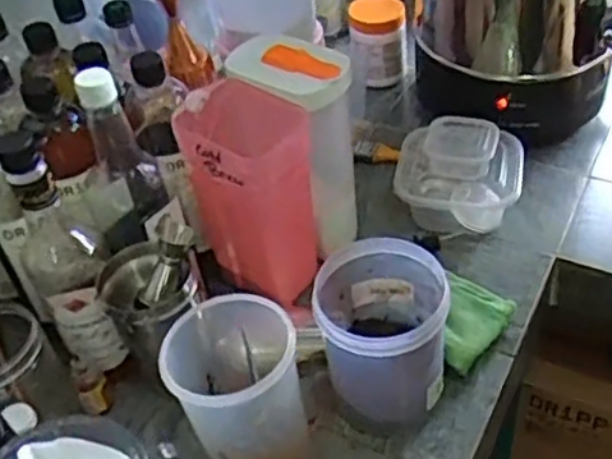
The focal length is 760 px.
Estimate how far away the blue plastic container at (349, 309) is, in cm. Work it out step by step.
Endpoints: (382, 237), (382, 430)
Physical size ≈ 17.9 cm
Size in pixels = 430 − 237 = 193 px
Depth = focal length × physical size ÷ size in pixels = 760 × 17.9 ÷ 193 = 70.5 cm
